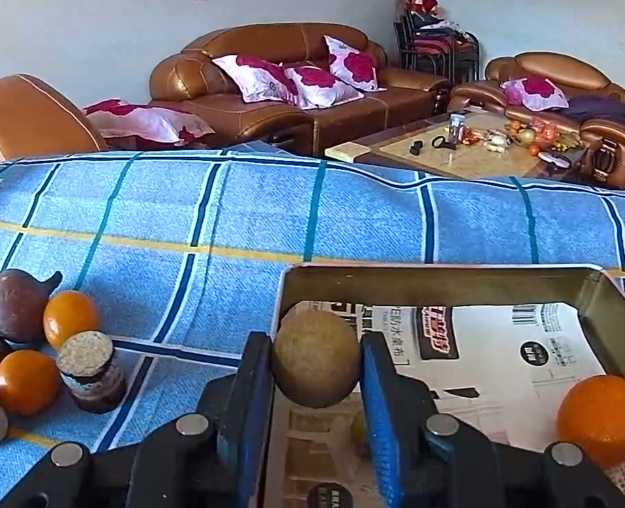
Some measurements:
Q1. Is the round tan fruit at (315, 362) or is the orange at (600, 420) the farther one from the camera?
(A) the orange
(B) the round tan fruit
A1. (A) the orange

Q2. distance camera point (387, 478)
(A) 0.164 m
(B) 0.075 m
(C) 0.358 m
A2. (B) 0.075 m

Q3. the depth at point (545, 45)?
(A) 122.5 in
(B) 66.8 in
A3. (A) 122.5 in

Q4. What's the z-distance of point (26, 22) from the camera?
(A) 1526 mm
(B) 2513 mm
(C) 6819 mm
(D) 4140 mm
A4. (A) 1526 mm

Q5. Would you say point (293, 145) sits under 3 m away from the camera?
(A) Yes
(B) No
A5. (A) Yes

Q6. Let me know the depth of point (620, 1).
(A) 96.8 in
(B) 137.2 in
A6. (A) 96.8 in

